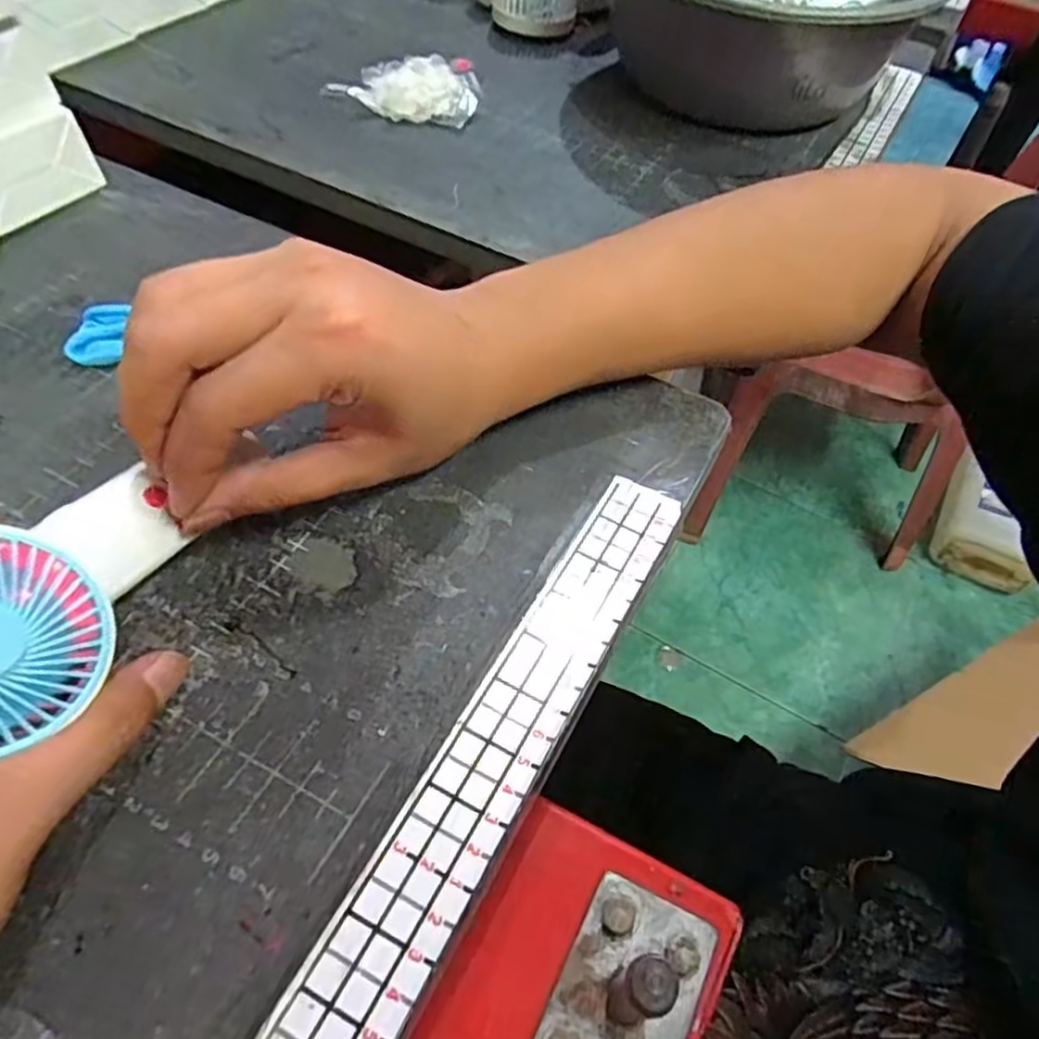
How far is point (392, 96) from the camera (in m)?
0.450
